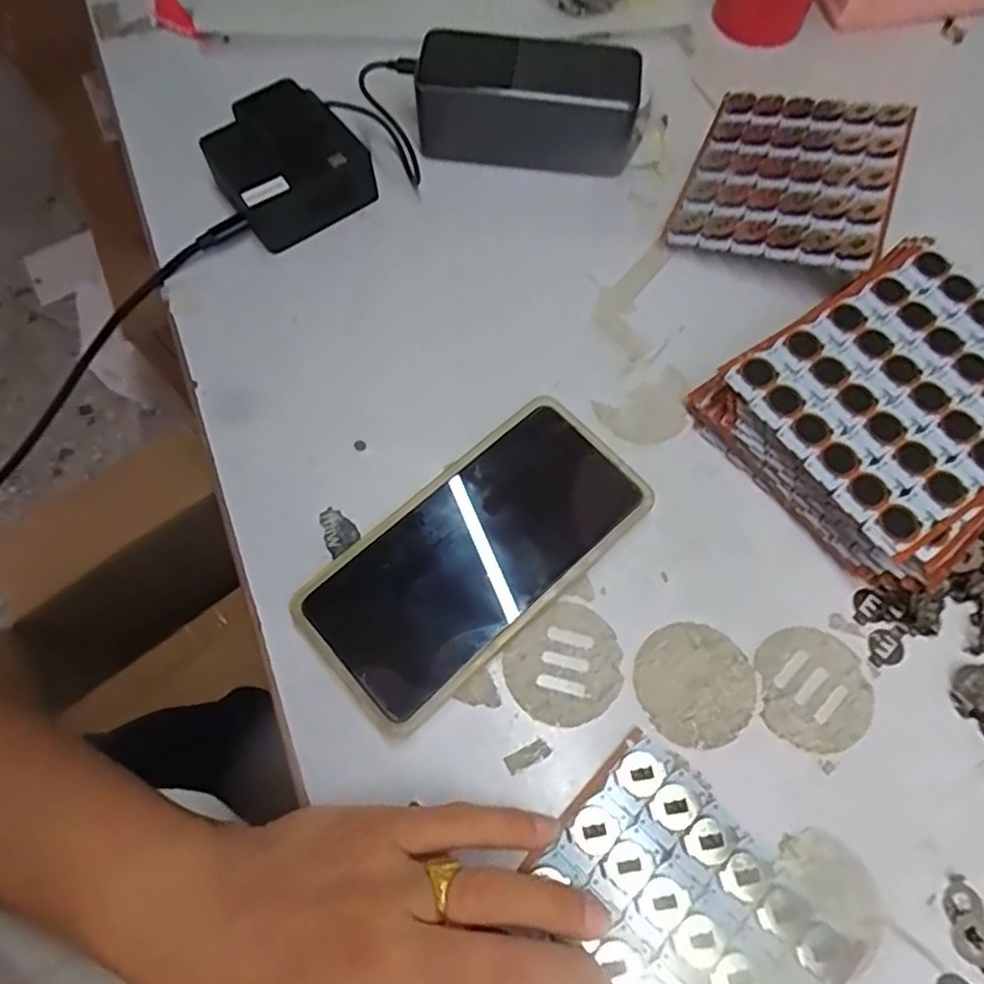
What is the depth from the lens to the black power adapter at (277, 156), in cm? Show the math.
Edge pixels: (252, 93), (328, 227)
Real size across the line of sight ≈ 9.2 cm
Apparent size = sqrt((328 - 252)^2 + (227 - 93)^2) = 154 px
Focal length ≈ 650 px
Depth = focal length * real size / apparent size = 650 * 9.2 / 154 = 38.8 cm
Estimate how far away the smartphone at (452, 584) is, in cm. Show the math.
Edge pixels: (341, 674), (597, 439)
Real size across the line of sight ≈ 16.7 cm
Apparent size = sqrt((597 - 341)^2 + (674 - 439)^2) = 348 px
Depth = focal length * real size / apparent size = 650 * 16.7 / 348 = 31.2 cm
